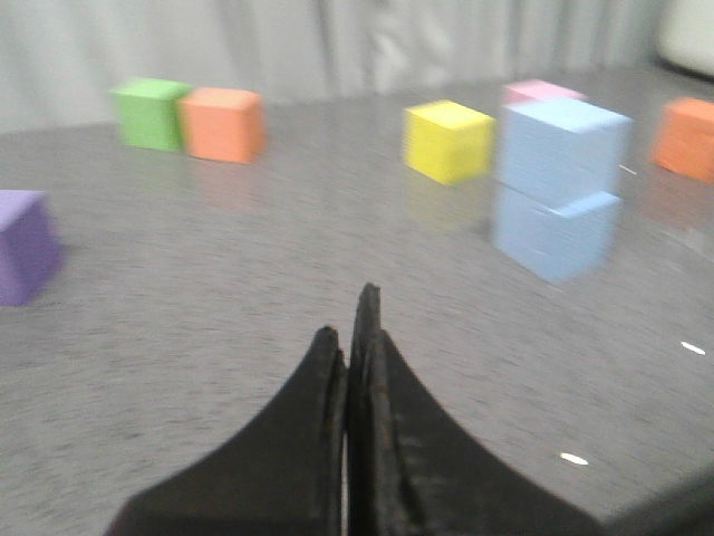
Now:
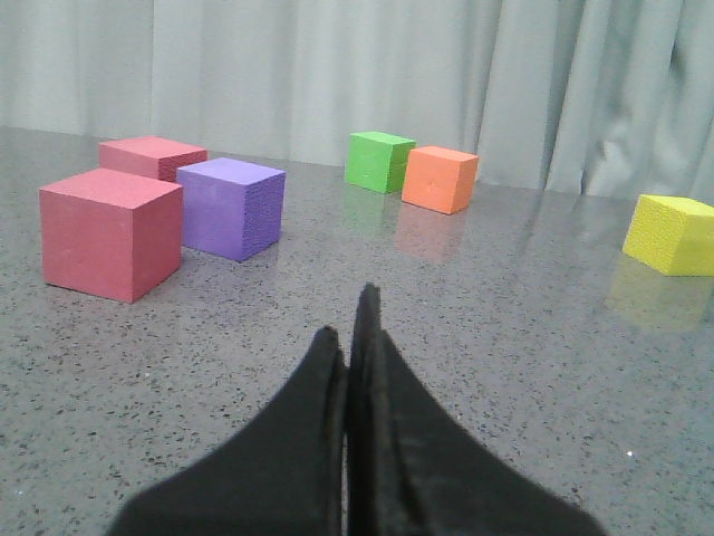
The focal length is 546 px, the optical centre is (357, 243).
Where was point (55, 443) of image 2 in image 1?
out of view
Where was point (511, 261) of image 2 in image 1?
[310, 211]
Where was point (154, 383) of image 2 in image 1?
out of view
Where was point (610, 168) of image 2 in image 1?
[389, 59]
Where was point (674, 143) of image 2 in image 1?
[439, 26]
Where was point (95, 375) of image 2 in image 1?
out of view
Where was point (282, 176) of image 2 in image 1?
[42, 199]
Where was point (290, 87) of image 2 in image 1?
[24, 44]
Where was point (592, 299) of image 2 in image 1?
[383, 236]
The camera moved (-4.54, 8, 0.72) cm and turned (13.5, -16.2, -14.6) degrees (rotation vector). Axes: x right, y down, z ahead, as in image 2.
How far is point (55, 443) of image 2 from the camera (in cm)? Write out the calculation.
In image 1: out of view, so can't triangulate
Estimated depth ≈ 22.2 cm
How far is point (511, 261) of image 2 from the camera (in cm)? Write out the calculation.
In image 1: (310, 211)
Lens distortion: small
With the camera's turn undone = (310, 211) rotated by (-13.5, 16.2, 14.6) degrees = (458, 350)
Shift in y = 350 - 261 = 89 px
Pixels from centre = 350 - 243 = 107 px
Depth = (focal length · move down - pixels from centre · move ahead) / shift = (546 · 8 - 107 · 0.72) / 89 = (4368 - 77.04) / 89 = 4290.96 / 89 = 48.2 cm
